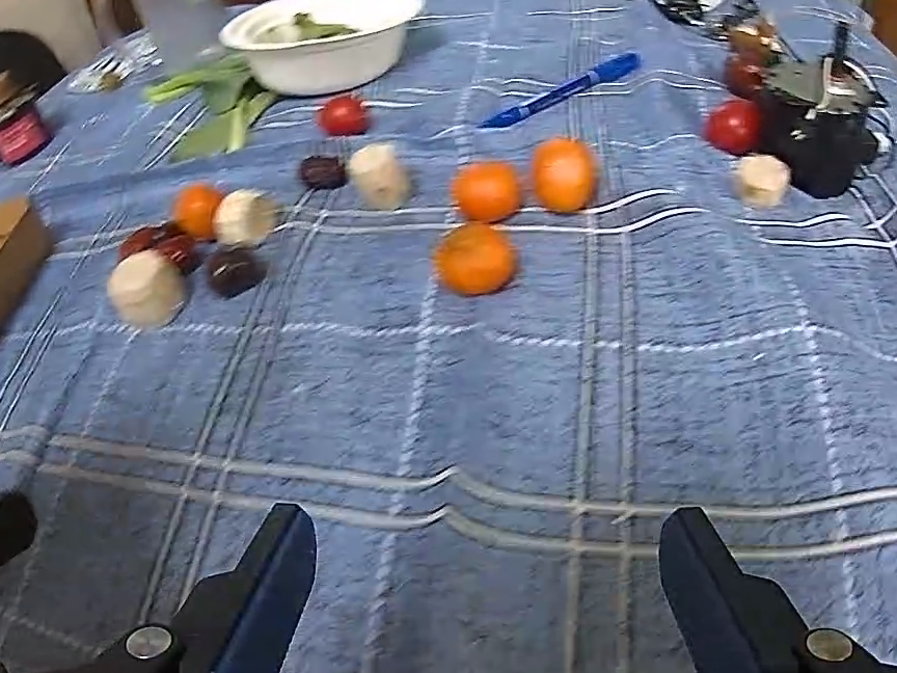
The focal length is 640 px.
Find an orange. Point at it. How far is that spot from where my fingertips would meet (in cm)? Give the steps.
Where the fingertips would meet: pixel (489, 522), depth: about 12.9 cm
Orange: pixel (473, 256), depth: about 26.1 cm
Forward = object depth - fingertip depth = 26.1 - 12.9 = 13.2 cm
Right of the fingertips: about -0.5 cm
Down from the fingertips: about -7.4 cm
Straight-line distance = sqrt(forward^2 + right^2 + down^2) = sqrt(13.2^2 + (-0.5)^2 + (-7.4)^2) = 15.1 cm
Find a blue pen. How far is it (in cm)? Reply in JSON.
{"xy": [624, 63], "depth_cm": 40.2}
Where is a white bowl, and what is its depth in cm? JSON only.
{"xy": [352, 59], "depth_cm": 40.5}
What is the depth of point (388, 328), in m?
0.269
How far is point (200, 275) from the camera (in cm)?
31.4
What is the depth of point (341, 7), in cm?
46.8
